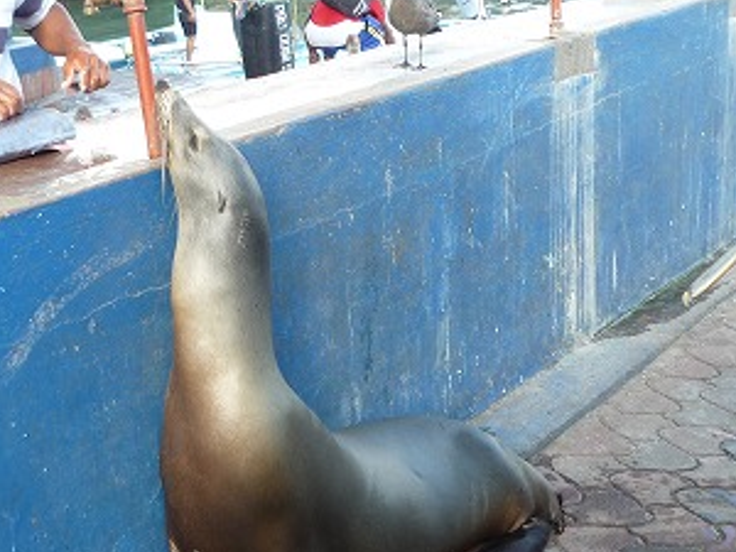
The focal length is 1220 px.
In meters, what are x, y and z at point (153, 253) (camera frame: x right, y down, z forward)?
(-0.60, -0.06, 3.41)

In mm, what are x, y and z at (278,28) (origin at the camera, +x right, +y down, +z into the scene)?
(-827, -2279, 11222)

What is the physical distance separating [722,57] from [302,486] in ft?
14.8

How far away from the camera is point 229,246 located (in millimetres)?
3258

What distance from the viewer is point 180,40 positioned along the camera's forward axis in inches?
744

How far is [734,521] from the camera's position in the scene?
436 cm

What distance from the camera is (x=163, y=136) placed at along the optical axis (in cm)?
333

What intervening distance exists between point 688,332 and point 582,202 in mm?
995

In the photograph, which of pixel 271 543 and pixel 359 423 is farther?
pixel 359 423

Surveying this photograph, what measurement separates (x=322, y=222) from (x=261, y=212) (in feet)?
2.42

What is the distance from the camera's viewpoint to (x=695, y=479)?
15.3 feet

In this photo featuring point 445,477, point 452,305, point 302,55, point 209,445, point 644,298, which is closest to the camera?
point 209,445

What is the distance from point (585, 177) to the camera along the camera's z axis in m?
5.68

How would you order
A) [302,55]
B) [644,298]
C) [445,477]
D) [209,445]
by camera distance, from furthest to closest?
1. [302,55]
2. [644,298]
3. [445,477]
4. [209,445]

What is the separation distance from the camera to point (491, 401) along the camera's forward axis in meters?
5.26

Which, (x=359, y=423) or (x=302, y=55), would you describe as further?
(x=302, y=55)

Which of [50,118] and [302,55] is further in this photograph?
[302,55]

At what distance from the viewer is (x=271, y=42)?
36.4ft

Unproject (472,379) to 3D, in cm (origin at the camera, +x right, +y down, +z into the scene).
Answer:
(43, 43, 510)

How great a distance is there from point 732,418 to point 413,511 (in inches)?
78.9

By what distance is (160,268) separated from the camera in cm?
343

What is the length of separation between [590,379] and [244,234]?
2.65 m

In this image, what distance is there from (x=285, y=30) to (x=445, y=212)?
7.73 m
